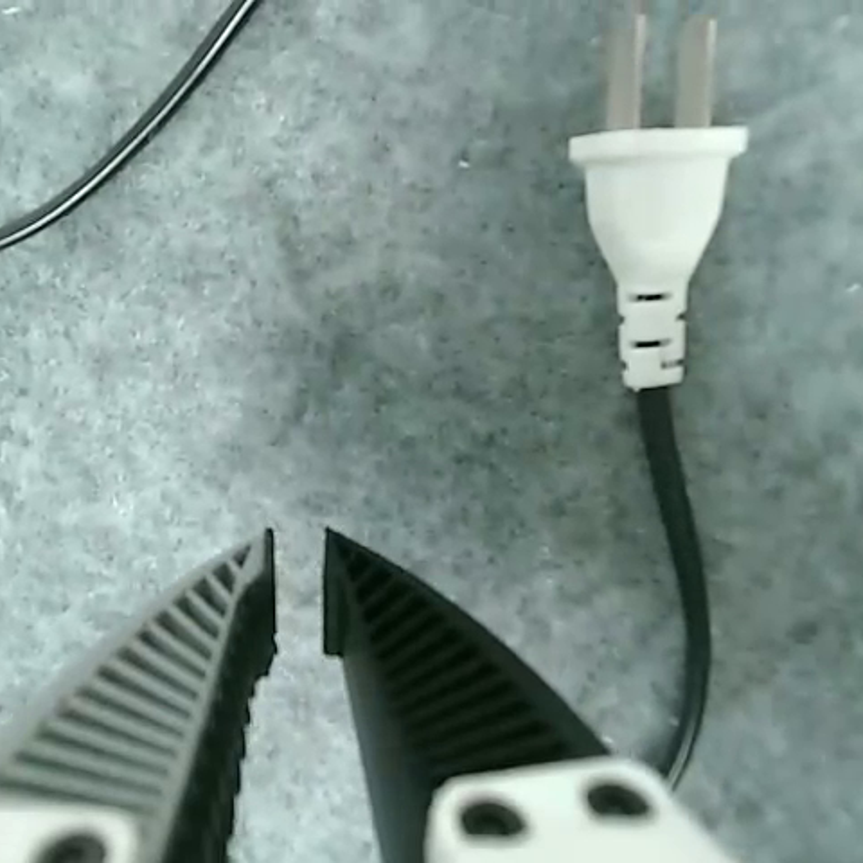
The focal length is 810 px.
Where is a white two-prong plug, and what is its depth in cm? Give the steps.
Location: (657, 180)
Edge pixels: (586, 179), (719, 216)
Span in pixels = √((719 − 586)² + (216 − 179)²) = 138 px
Real span ≈ 2.0 cm
Distance from the camera = focal length × real span ÷ span in pixels = 810 × 2.0 ÷ 138 = 11.7 cm
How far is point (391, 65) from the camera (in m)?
0.141
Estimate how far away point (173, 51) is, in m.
0.152
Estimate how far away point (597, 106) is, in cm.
13.2
